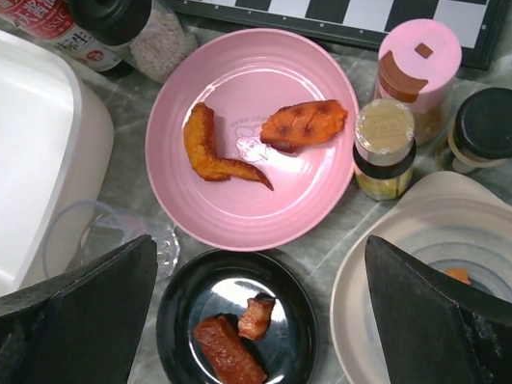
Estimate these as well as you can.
### Starting at the gripper's fingertips, how far do you go along each camera axis (x right, y down, z forward) to get to the pink-lidded shaker? Answer in inches as x, y, z.
(3.6, -4.0, 2.8)

### Give the black-lidded jar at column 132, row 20's location relative to the fingertip point as (x, y, z) in inches; axes follow the camera with x right, y down, z forward.
(-4.1, -6.1, 5.7)

